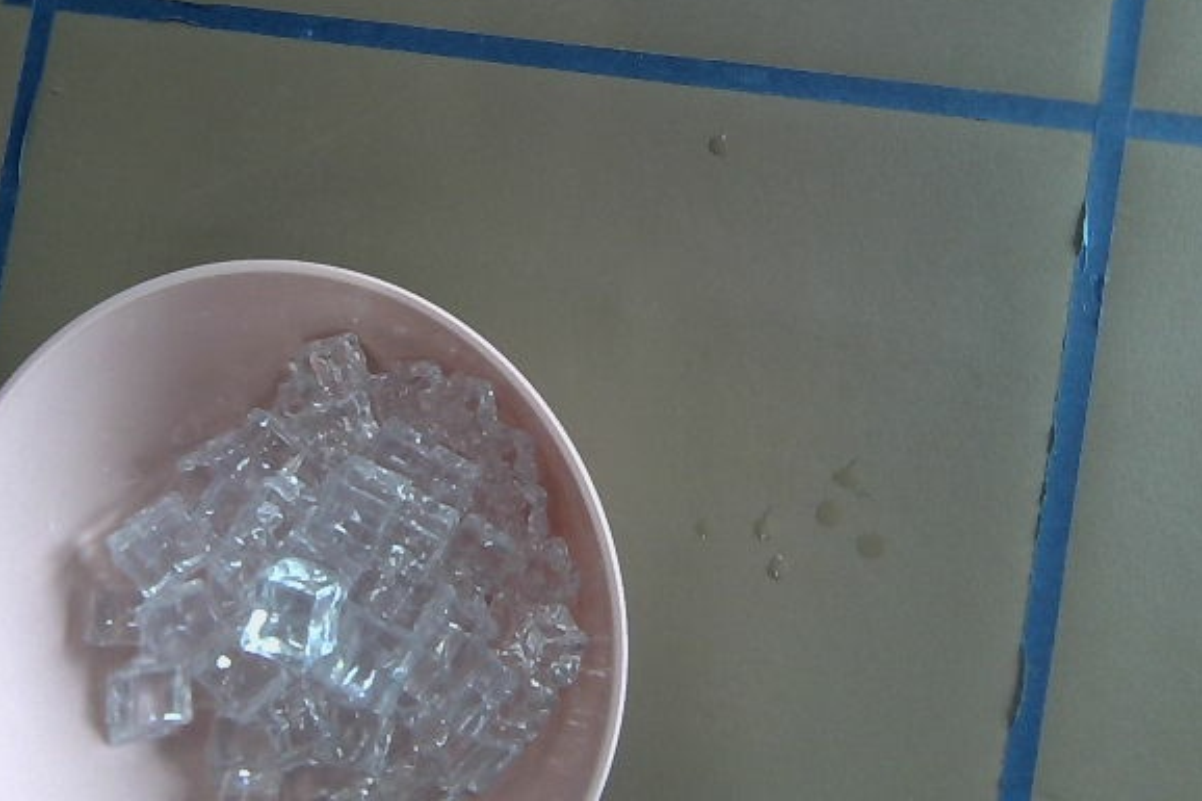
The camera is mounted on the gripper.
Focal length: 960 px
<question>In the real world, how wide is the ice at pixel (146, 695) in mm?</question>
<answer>28 mm</answer>
